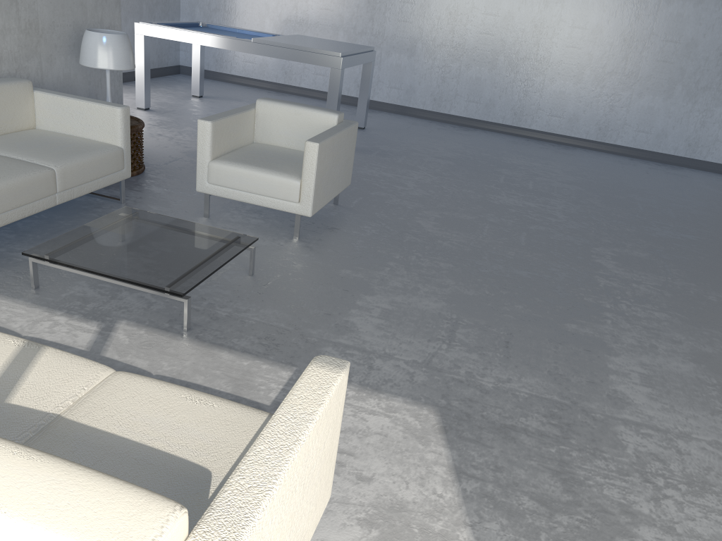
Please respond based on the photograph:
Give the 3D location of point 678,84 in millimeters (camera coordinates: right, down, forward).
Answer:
(3553, -2086, 6994)

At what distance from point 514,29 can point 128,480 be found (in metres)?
7.12

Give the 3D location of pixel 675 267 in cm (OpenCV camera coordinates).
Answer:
(208, -2, 414)

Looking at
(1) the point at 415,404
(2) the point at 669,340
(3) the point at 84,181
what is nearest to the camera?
(1) the point at 415,404

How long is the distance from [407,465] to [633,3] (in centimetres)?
659

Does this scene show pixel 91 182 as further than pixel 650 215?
No

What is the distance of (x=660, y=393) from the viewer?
2679mm

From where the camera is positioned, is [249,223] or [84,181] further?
[249,223]

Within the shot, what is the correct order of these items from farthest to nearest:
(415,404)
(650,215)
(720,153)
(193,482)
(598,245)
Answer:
(720,153) > (650,215) > (598,245) > (415,404) > (193,482)

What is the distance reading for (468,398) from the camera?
2.46 metres

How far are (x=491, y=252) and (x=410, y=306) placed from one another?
105cm

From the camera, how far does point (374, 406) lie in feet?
7.64

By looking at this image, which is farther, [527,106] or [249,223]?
[527,106]

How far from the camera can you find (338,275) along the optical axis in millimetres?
3332

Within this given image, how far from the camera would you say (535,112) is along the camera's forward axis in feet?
24.7

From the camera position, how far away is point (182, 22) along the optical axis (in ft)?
21.5

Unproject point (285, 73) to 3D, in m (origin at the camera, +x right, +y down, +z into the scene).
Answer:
(-0.99, -2.58, 8.20)

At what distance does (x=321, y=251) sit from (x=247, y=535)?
2.66 metres

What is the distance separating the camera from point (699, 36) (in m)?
6.78

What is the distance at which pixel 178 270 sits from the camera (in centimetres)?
271

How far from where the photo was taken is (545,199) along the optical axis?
5225 millimetres

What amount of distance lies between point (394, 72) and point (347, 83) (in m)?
0.63

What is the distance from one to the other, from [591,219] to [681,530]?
3265 mm
